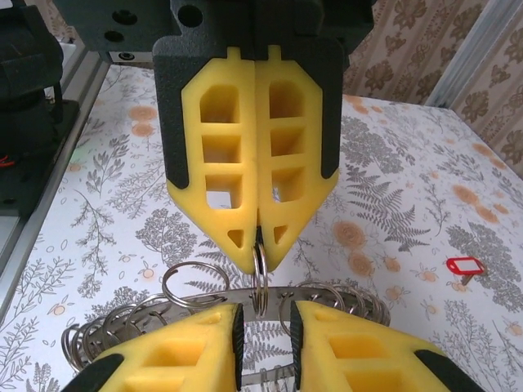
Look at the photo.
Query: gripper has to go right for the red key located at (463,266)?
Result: yes
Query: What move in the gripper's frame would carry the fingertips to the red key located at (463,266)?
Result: 23.7 cm right, 16.2 cm down, 23.2 cm forward
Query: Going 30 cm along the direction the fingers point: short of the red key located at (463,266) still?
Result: no
